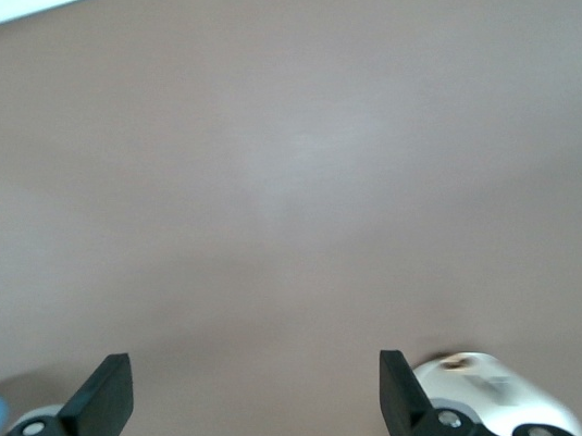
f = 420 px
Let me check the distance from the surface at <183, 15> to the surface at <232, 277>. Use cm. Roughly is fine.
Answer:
That's roughly 35 centimeters.
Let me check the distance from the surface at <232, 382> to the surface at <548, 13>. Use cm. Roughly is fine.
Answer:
That's roughly 67 centimeters.
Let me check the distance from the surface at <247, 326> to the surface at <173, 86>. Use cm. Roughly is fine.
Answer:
That's roughly 33 centimeters.
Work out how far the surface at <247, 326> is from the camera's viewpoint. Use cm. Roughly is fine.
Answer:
The camera is 56 centimeters from the surface at <247, 326>.
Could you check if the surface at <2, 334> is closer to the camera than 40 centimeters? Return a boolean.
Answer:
False
